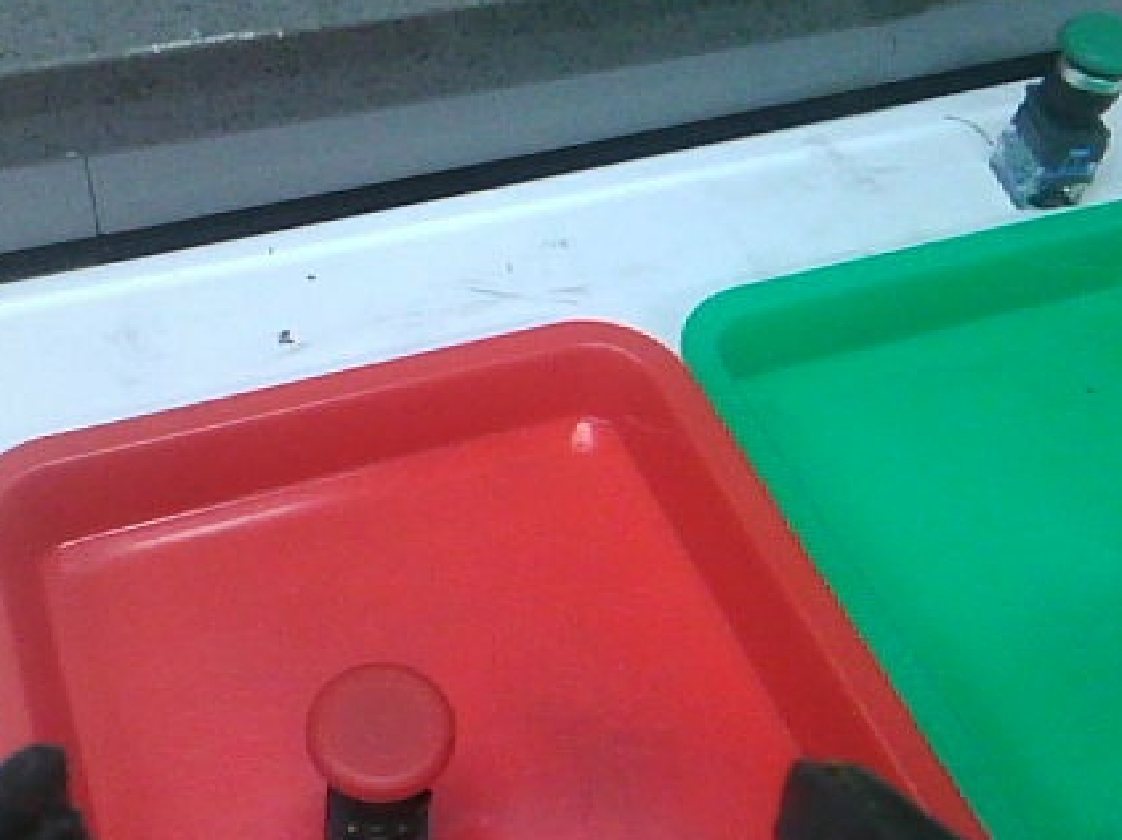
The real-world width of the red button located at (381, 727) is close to 36 millimetres.
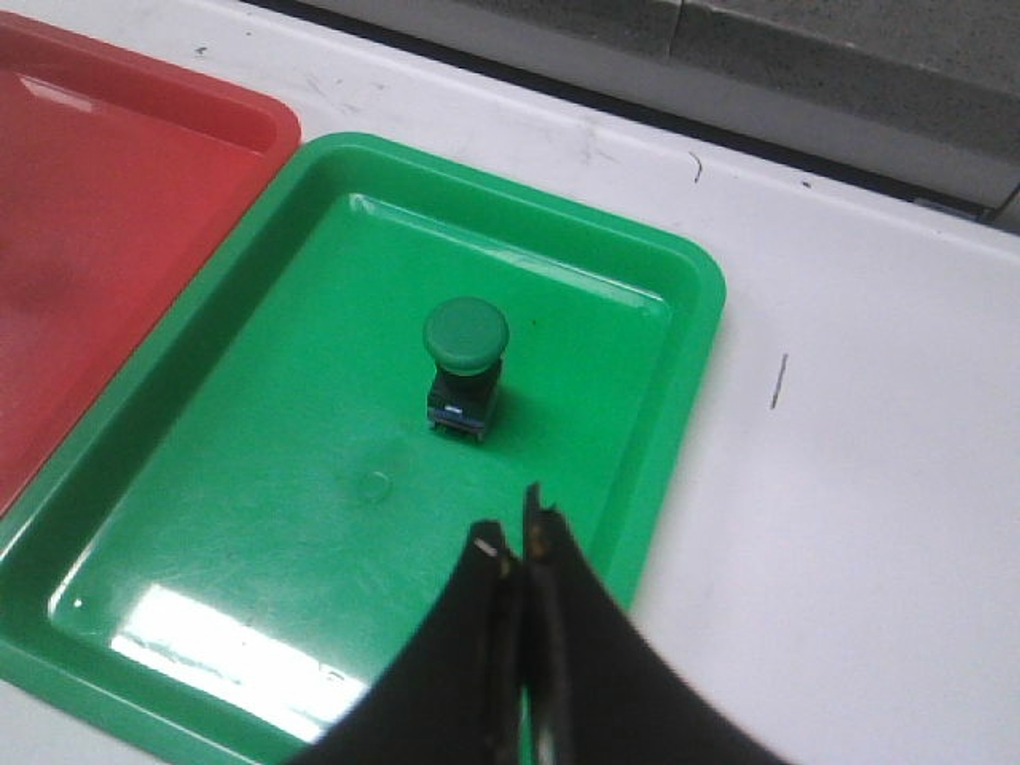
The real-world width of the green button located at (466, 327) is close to 35 millimetres.
